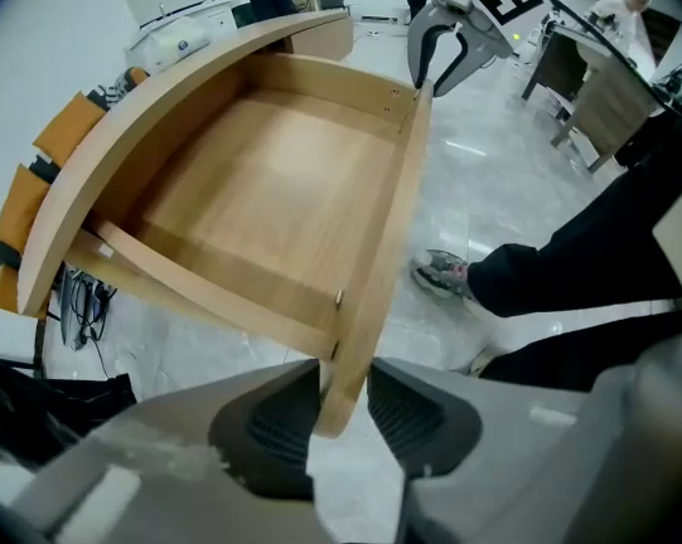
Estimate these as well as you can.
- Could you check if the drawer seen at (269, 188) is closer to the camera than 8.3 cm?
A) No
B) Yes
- A
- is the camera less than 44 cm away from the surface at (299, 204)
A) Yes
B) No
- A
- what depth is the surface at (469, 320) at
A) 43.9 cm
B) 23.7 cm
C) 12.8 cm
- A
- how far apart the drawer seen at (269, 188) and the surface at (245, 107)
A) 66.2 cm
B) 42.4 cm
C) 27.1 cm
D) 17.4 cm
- D
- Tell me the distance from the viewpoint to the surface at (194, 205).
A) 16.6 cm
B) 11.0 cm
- A
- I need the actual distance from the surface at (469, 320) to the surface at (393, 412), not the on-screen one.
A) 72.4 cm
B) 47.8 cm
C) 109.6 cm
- B
